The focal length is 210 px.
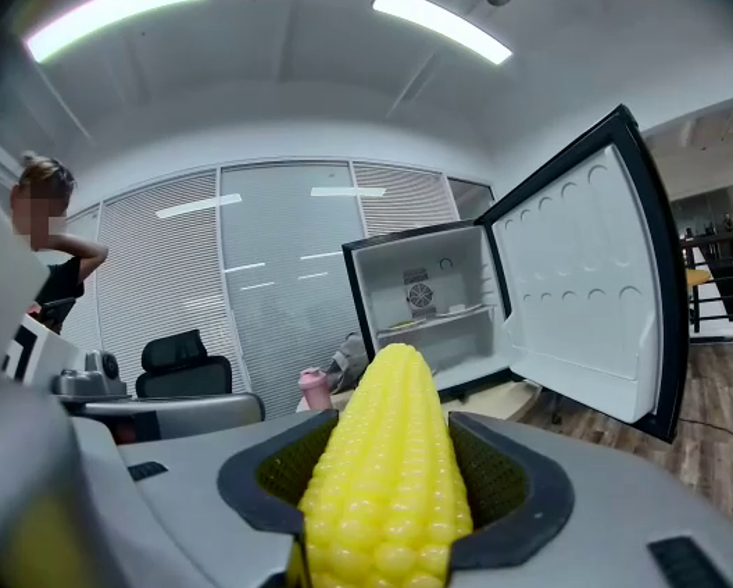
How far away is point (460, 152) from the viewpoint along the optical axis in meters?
2.33

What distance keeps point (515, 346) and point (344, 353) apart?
0.69 metres

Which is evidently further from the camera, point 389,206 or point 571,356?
point 389,206

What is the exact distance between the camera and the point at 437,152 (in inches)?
86.73

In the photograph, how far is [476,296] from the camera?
0.63m

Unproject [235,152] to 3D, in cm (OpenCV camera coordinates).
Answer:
(-111.7, -119.1, 147.7)

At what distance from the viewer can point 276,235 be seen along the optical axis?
1.50 metres

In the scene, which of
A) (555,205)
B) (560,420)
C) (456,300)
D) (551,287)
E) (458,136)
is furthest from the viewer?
(458,136)

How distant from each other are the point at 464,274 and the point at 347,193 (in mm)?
1422

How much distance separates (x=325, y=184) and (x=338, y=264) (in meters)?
0.73

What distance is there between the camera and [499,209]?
0.42m

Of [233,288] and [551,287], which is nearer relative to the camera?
[551,287]

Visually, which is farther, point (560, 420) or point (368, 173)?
point (368, 173)

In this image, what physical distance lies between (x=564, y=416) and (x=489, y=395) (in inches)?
48.10

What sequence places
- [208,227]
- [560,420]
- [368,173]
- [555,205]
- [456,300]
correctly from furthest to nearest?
1. [368,173]
2. [208,227]
3. [560,420]
4. [456,300]
5. [555,205]

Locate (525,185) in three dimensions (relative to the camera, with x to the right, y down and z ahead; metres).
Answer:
(0.298, -0.218, 0.316)

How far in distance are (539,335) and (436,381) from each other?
11.80 inches

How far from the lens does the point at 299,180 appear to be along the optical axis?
163.0 cm

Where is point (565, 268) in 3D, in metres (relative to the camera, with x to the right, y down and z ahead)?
(0.350, -0.053, 0.277)

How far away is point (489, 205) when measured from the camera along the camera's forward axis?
2471mm

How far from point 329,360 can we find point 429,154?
7.944 ft

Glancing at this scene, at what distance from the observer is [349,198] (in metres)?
1.75

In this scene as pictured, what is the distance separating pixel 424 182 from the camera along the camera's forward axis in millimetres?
2077
